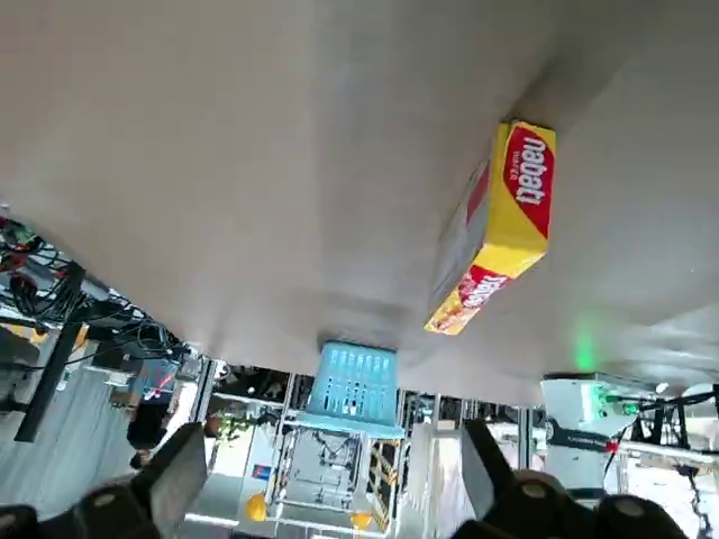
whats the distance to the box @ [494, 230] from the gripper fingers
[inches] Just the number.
5.9

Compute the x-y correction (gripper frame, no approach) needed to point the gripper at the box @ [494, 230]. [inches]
right by 3.4; up by 2.6

